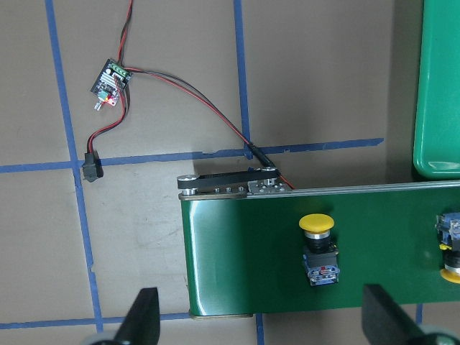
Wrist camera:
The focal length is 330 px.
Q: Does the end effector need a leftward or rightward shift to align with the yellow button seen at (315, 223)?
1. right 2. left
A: 1. right
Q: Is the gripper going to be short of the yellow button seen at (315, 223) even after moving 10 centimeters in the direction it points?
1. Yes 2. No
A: 1. Yes
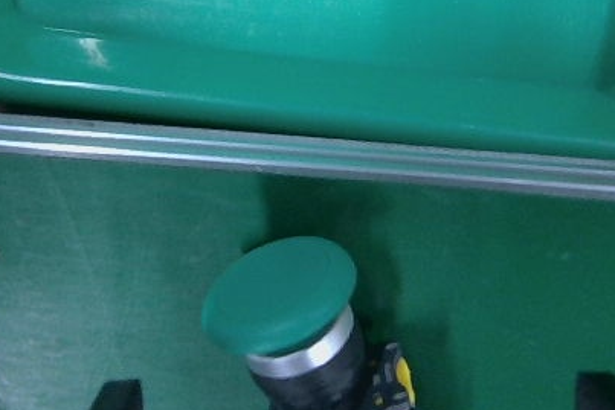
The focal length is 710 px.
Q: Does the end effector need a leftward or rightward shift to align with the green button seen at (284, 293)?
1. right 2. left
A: 2. left
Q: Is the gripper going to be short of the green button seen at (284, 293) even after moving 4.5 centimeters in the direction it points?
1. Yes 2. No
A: 2. No
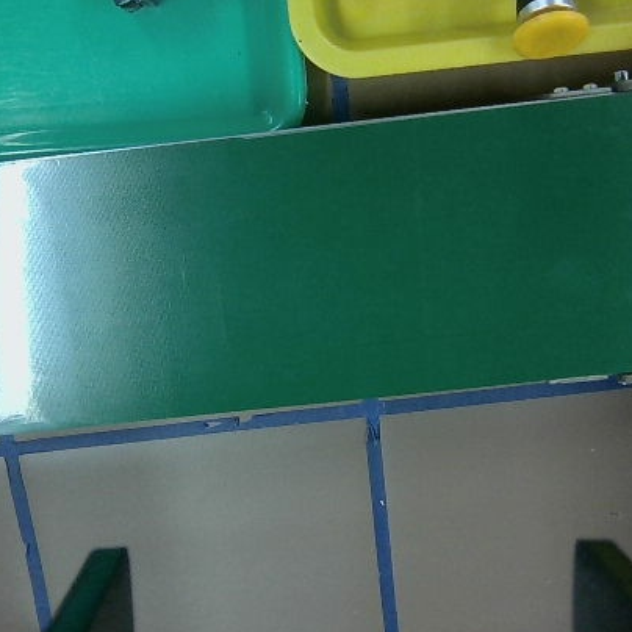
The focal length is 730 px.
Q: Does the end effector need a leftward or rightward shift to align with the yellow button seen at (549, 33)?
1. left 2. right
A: 2. right
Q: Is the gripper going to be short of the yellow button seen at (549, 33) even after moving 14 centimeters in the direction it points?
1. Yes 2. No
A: 1. Yes
